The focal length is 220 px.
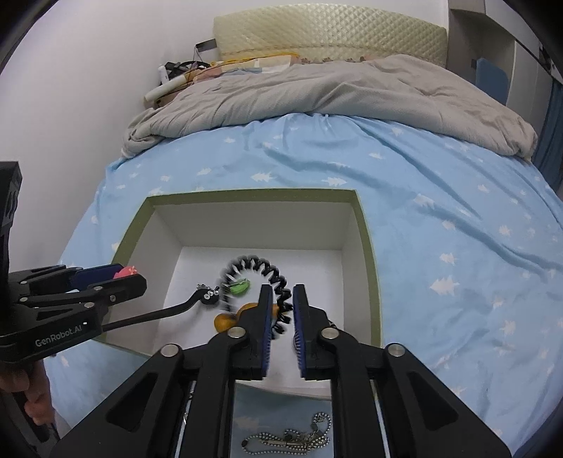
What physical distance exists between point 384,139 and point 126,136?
77.5 centimetres

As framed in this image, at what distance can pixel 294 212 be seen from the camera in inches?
9.00

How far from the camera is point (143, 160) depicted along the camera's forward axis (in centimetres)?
53.0

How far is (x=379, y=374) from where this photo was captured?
2.43 inches

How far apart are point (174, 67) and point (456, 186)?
6.092 ft

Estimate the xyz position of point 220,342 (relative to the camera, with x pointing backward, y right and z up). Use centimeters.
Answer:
(-7.1, -2.2, -4.0)

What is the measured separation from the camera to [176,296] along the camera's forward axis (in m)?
0.26

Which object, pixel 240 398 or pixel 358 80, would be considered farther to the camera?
pixel 358 80

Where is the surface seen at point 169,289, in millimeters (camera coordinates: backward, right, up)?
(-270, -155, -76)

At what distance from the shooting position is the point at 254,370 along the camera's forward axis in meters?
0.06

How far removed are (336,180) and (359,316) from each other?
9.80 inches

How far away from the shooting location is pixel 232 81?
806 mm

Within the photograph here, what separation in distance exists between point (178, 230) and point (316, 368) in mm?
265

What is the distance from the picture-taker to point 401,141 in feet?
1.37

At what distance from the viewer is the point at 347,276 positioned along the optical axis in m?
0.23

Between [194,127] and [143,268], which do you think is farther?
[194,127]

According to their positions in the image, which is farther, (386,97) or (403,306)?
(386,97)

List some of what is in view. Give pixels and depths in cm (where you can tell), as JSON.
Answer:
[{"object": "blurred black-and-white spiral hair tie", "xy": [262, 267]}, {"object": "box", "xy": [246, 193], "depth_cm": 21.5}, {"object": "ball chain", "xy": [289, 437]}, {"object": "headband", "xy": [155, 314], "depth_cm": 18.4}]
